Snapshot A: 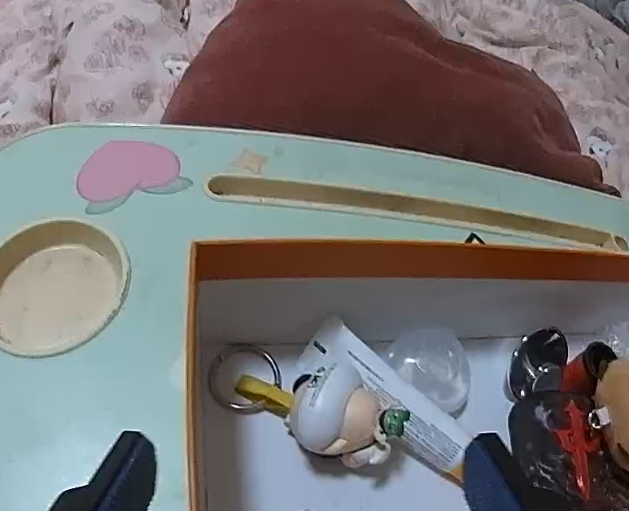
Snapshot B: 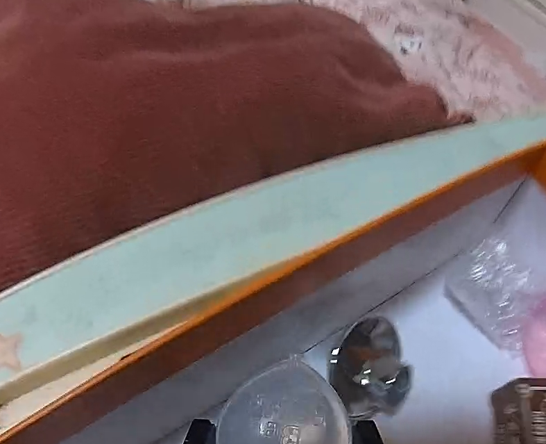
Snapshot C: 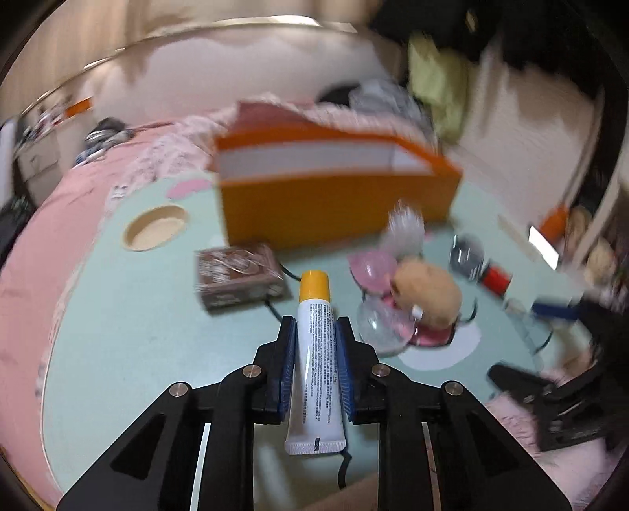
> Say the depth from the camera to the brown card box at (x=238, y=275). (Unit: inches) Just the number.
5.7
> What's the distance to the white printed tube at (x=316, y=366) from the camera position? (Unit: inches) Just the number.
3.7
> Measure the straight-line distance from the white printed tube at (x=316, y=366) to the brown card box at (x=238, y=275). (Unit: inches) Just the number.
3.1
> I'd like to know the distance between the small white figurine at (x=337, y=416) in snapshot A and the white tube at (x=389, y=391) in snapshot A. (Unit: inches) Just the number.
1.0
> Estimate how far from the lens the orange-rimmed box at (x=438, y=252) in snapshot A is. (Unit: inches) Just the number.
7.4
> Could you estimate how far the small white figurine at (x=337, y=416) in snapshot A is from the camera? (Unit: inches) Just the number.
6.9
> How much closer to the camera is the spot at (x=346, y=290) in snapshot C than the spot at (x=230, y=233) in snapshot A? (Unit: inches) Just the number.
3.3
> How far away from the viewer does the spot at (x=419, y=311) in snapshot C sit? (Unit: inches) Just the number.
5.1
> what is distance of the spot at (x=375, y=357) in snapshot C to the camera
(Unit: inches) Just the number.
3.3
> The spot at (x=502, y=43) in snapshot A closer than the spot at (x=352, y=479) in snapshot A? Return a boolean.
False
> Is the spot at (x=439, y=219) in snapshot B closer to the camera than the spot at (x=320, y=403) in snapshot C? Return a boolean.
False
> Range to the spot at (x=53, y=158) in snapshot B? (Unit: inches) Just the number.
6.9
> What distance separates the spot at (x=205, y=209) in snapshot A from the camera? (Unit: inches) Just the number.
10.3
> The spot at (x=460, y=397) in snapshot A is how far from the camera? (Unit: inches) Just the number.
8.2
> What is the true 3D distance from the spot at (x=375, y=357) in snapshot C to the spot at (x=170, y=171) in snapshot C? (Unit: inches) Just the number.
23.4
